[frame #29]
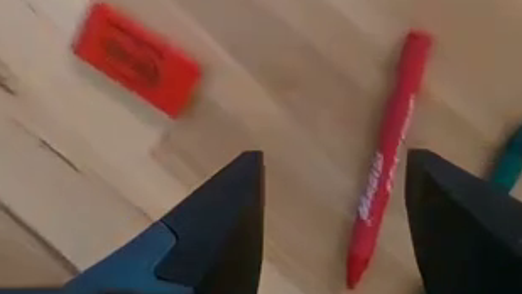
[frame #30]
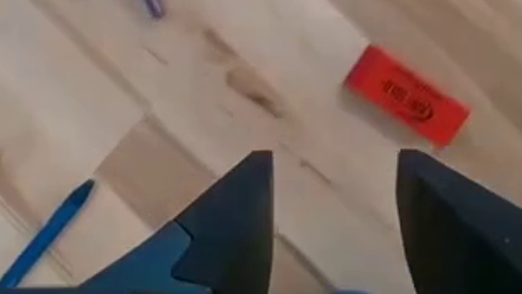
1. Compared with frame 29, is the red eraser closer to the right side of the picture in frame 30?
yes
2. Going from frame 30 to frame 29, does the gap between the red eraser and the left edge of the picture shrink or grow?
shrink
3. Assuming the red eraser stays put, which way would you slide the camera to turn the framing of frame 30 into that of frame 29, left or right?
right
